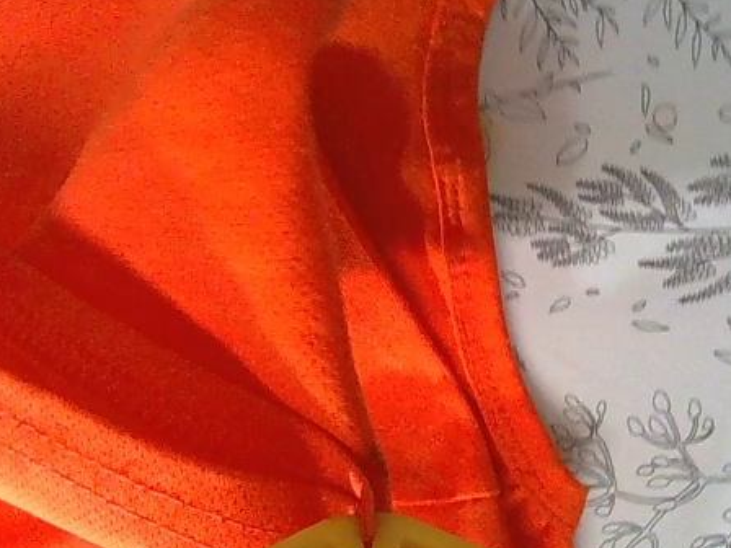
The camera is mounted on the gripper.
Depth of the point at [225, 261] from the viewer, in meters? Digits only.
0.120
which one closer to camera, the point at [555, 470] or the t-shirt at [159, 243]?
t-shirt at [159, 243]
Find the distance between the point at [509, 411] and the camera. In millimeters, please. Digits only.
174
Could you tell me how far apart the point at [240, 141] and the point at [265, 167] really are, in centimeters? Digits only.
0.8
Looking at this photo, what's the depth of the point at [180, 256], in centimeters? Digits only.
12.6
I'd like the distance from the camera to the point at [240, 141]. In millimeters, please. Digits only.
125
